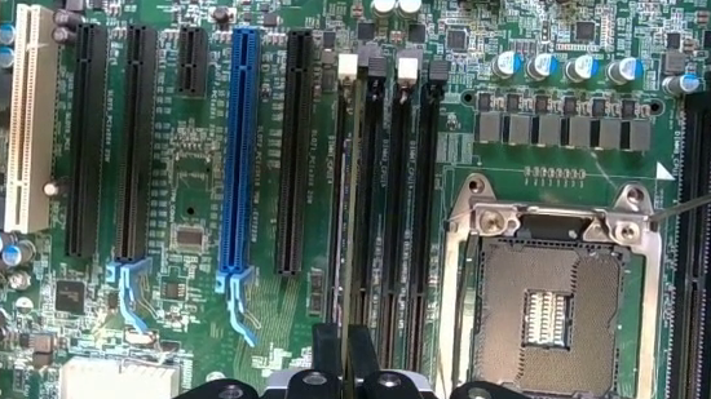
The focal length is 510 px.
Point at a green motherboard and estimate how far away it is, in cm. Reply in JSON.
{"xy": [199, 168], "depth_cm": 19.9}
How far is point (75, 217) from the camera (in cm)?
19.3
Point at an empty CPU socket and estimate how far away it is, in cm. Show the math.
Location: (547, 311)
Endpoints: (442, 283), (659, 298)
Span in the image = √((659 - 442)² + (298 - 283)²) = 218 px
Real span ≈ 7.8 cm
Depth = focal length · real span / span in the image = 510 · 7.8 / 218 = 18.2 cm
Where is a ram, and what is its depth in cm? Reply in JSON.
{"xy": [339, 207], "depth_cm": 19.2}
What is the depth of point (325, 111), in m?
0.194
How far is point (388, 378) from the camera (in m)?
0.103
